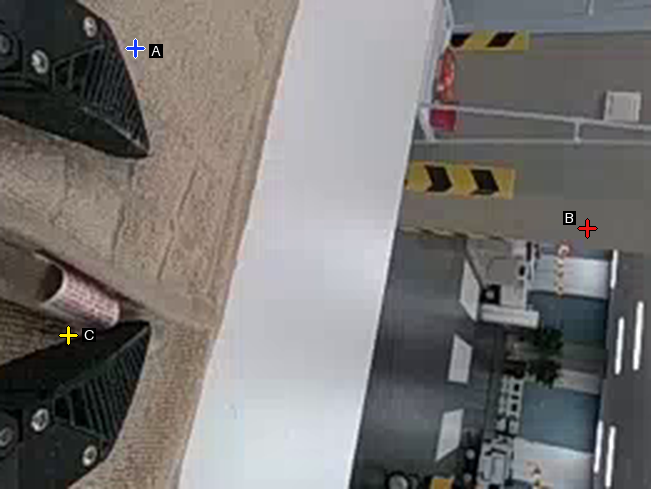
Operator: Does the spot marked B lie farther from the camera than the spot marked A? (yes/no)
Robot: yes
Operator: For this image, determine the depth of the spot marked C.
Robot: I'd say 0.19 m.
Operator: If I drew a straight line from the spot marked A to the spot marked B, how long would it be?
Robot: I'd say 2.50 m.
